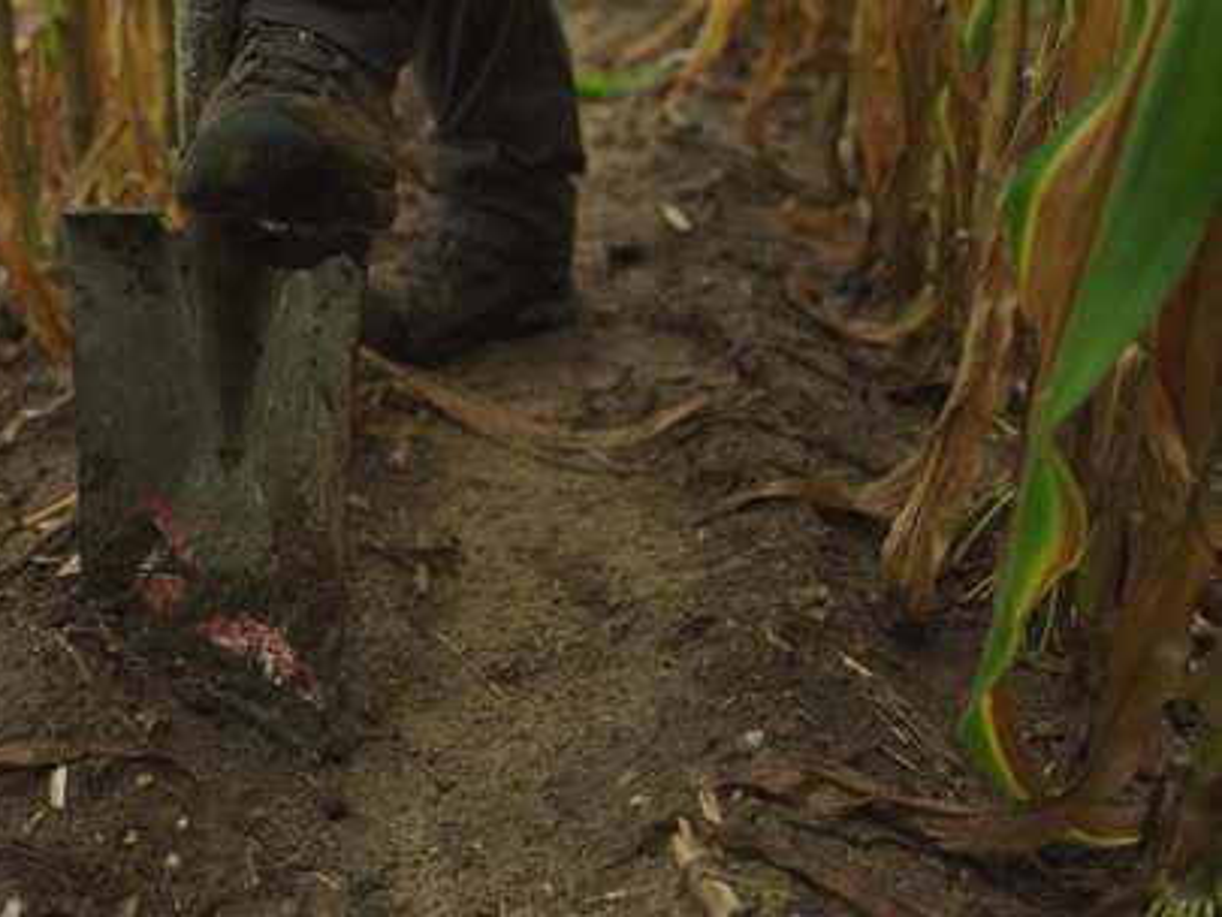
The camera sees the muddy work boot at (294, 149) at a depth of one hundred thirty-one centimetres.
The muddy work boot at (294, 149) measures eleven centimetres across.
